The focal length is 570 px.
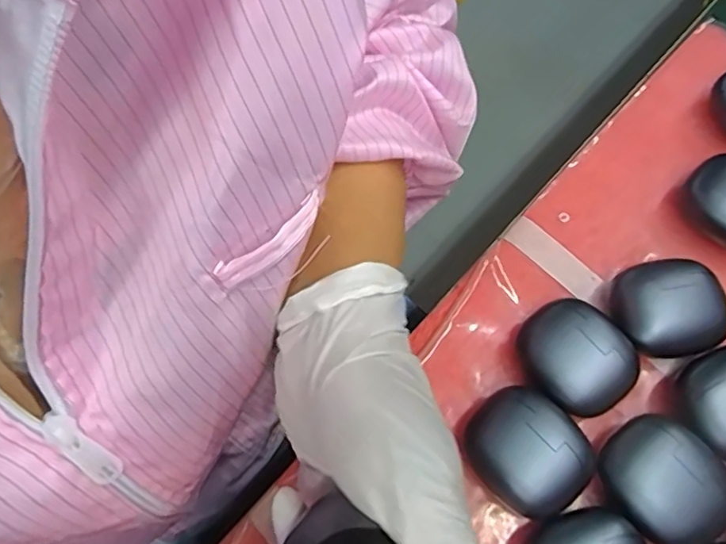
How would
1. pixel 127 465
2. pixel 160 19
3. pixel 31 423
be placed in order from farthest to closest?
1. pixel 127 465
2. pixel 31 423
3. pixel 160 19

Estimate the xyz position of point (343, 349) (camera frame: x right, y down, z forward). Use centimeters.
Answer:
(-0.7, 2.6, 18.8)

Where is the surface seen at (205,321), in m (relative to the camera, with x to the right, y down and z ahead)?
(-0.053, 0.017, 0.191)

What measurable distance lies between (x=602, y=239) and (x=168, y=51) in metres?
0.26

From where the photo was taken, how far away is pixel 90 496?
0.21 m

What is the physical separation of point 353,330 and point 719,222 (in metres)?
0.24

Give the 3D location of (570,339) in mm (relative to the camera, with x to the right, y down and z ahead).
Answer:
(102, 33, 280)

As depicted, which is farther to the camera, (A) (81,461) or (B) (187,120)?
(A) (81,461)

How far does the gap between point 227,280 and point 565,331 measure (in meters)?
0.18

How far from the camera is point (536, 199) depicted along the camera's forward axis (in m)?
0.34

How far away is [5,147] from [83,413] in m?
0.10

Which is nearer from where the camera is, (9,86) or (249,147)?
(9,86)

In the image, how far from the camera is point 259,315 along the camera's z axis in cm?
20.9

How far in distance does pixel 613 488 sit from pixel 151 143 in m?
0.24

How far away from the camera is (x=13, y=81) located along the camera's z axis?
0.353 feet

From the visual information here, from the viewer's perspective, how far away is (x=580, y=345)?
0.911 feet

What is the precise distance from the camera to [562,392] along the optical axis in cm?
27.7

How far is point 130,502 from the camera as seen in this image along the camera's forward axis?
22.2 centimetres

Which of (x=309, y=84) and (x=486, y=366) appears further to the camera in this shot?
(x=486, y=366)

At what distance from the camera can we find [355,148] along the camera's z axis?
0.23 m

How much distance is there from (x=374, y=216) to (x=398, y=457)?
105mm

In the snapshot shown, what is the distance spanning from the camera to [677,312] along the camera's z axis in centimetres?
28.4

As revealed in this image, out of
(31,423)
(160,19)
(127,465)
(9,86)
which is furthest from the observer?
(127,465)
